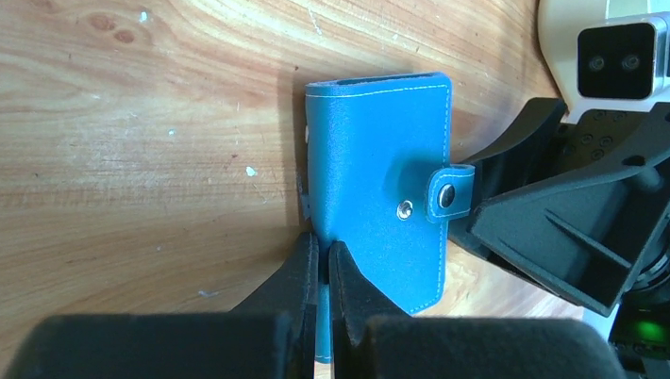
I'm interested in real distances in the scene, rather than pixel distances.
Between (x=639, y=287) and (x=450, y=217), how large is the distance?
0.142 metres

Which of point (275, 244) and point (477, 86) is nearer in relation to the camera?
point (275, 244)

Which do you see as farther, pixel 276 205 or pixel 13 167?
pixel 276 205

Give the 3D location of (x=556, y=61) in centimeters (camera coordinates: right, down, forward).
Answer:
(15.8, -9.1, 29.2)

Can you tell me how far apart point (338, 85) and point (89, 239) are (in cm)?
8.4

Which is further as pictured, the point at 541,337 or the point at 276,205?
the point at 276,205

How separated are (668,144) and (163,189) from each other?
19.8 centimetres

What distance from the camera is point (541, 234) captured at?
0.539 feet

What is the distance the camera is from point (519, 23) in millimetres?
262

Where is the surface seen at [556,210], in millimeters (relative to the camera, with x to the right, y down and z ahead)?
(89, 9, 165)

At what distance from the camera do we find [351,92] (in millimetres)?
131

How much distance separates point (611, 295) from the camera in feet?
0.570

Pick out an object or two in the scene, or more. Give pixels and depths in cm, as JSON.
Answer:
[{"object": "card holder", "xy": [379, 165], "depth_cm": 14.8}]

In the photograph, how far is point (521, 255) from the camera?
0.161 meters

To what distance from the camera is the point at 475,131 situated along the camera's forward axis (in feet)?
0.792

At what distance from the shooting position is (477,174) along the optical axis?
191 millimetres

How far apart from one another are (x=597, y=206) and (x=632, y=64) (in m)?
0.104

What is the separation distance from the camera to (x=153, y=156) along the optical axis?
0.345 feet
